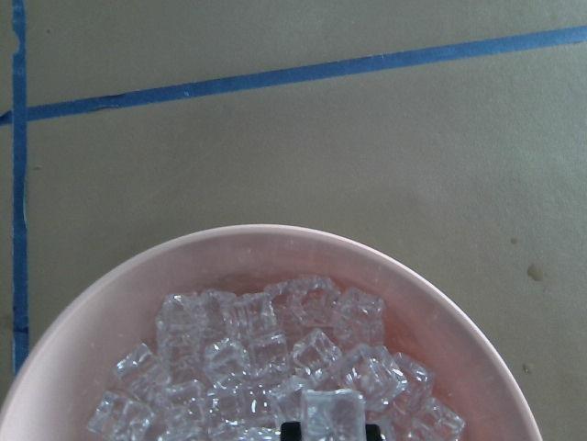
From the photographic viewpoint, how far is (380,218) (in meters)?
0.259

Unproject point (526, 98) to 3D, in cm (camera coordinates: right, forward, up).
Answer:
(14.5, 26.5, 7.5)

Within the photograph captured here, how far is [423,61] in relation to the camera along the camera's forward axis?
272 mm

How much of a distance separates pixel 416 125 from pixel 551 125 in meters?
0.082

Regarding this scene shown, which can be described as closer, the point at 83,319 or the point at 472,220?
the point at 83,319

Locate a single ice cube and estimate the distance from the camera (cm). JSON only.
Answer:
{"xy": [333, 412], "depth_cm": 15.2}

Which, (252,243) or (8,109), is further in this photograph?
(8,109)

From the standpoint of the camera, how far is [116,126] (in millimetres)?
279

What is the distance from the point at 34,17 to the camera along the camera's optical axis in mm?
295

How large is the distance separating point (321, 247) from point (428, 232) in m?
0.111

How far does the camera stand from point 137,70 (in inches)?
11.18

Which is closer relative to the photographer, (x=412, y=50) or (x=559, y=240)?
(x=559, y=240)

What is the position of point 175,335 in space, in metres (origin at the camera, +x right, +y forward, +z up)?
(-0.059, 0.209, -0.057)

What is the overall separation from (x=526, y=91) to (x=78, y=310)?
0.276 metres

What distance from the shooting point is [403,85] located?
271mm

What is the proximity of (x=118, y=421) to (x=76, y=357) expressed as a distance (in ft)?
0.152

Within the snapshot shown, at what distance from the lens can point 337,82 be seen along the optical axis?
0.274 m

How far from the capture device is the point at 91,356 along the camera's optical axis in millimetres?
187
